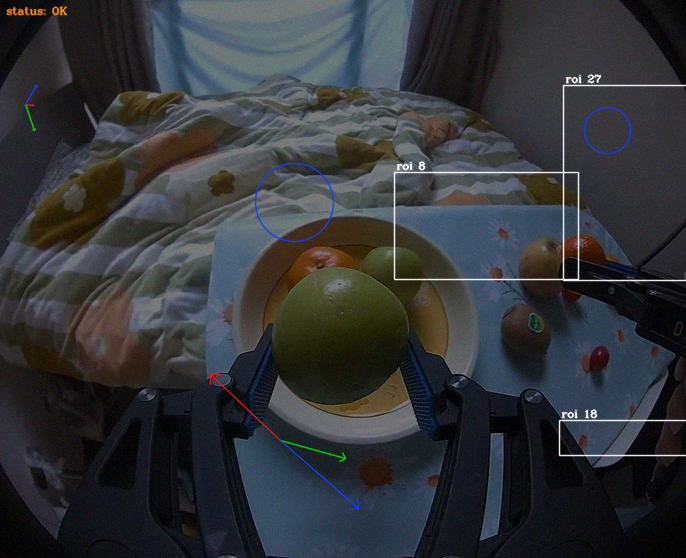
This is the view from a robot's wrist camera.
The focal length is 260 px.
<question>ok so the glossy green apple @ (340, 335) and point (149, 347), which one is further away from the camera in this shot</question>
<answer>point (149, 347)</answer>
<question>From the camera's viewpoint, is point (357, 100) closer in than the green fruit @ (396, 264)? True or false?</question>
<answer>false</answer>
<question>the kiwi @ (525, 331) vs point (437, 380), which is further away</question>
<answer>the kiwi @ (525, 331)</answer>
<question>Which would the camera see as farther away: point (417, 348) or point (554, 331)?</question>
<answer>point (554, 331)</answer>
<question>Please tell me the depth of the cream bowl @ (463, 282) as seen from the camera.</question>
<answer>~21.7 centimeters</answer>
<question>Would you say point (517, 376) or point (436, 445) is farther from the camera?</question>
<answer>point (517, 376)</answer>
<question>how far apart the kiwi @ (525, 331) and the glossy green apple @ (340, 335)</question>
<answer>~21.0 centimeters</answer>
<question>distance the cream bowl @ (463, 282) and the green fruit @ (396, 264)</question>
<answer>~7.0 centimeters</answer>
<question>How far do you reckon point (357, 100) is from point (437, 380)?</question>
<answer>~103.8 centimeters</answer>
